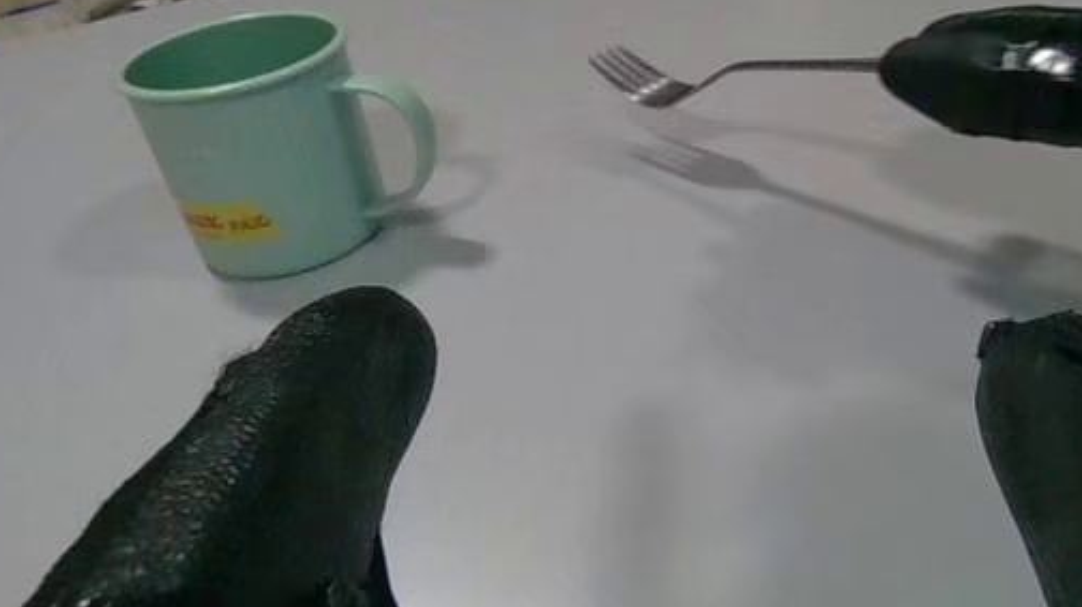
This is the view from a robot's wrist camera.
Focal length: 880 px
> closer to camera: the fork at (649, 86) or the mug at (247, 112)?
mug
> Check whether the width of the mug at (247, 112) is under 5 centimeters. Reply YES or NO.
NO
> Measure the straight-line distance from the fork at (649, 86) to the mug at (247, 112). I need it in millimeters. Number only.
169
